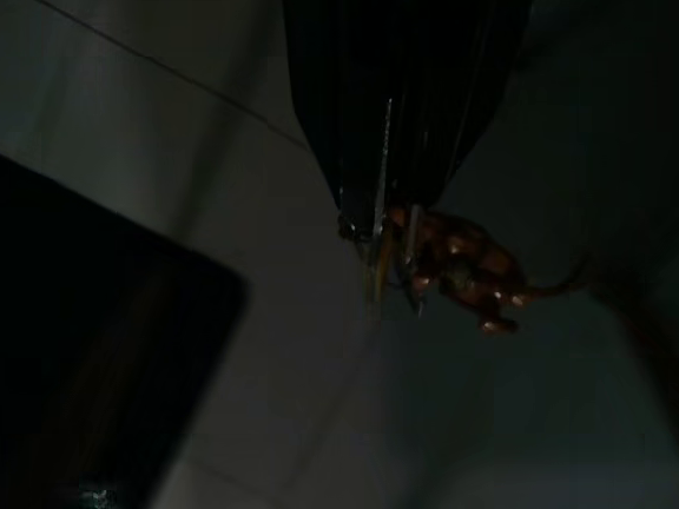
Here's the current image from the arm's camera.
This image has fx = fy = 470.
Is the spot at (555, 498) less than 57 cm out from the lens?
no

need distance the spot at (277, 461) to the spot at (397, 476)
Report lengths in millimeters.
214 mm

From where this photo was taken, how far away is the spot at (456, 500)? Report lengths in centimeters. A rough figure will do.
81 cm

